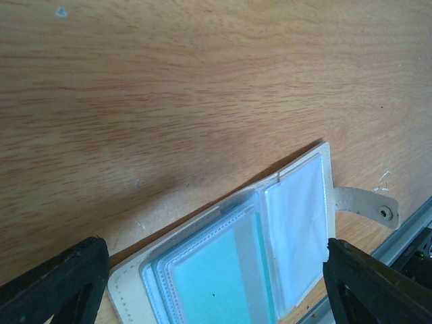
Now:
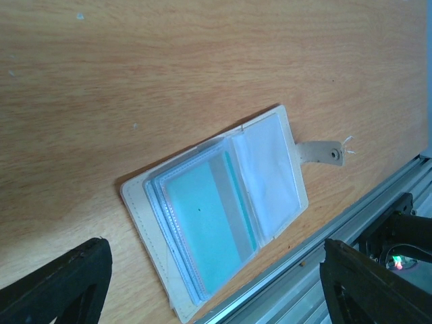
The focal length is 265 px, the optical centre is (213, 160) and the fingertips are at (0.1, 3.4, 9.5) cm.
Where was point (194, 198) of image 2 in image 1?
[208, 279]
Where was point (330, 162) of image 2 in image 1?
[376, 219]
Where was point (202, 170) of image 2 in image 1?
[223, 240]
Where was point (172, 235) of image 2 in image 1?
out of view
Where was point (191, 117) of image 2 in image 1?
[216, 164]
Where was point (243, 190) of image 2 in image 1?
[269, 256]
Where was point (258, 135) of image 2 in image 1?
[297, 183]
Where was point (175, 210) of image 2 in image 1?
[181, 300]
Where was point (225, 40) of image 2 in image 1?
[273, 55]
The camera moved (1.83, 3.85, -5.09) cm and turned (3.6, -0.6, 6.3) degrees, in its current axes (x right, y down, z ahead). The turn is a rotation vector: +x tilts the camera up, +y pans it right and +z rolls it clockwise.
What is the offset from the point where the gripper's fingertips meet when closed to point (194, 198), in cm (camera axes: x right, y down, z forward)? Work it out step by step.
In image 1: (208, 279)
Lens distortion: small
Corrected for the turn = (208, 279) rotated by (-3.6, 0.6, -6.3) degrees = (225, 299)
Shift in y = 299 - 198 = 101 px
Pixels from centre = 299 - 160 = 139 px
Depth = (focal length × move down - pixels from centre × move ahead) / shift = (265 × 3.85 - 139 × (-5.09)) / 101 = (1020.25 - (-707.51)) / 101 = 1727.76 / 101 = 17.1 cm
Right of the camera = (x - centre x) × depth / focal length = (194 - 213) × 17.1 / 265 = -1.2 cm
Down from the camera = (y - centre y) × depth / focal length = (198 - 160) × 17.1 / 265 = 2.5 cm
From the fingertips = (right, down, depth) - fingertips = (-1.2, 2.5, 17.1) - (0.1, 3.4, 9.5) = (-1.3, -0.9, 7.6) cm
Would the fingertips close on that exact spot? no
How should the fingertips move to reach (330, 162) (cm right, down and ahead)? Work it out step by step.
In image 1: (376, 219)
Lens distortion: small
Corrected for the turn = (376, 219) rotated by (-3.6, 0.6, -6.3) degrees = (389, 218)
Shift in x = 389 - 330 = 59 px
Pixels from centre = 389 - 213 = 176 px
Depth = (focal length × move right - pixels from centre × move ahead) / shift = (265 × 1.83 - 176 × (-5.09)) / 59 = (484.95 - (-895.84)) / 59 = 1380.79 / 59 = 23.4 cm
Right of the camera = (x - centre x) × depth / focal length = (330 - 213) × 23.4 / 265 = 10.3 cm
Down from the camera = (y - centre y) × depth / focal length = (162 - 160) × 23.4 / 265 = 0.2 cm
From the fingertips = (right, down, depth) - fingertips = (10.3, 0.2, 23.4) - (0.1, 3.4, 9.5) = (10.2, -3.2, 13.9) cm
Would the fingertips close on that exact spot? no
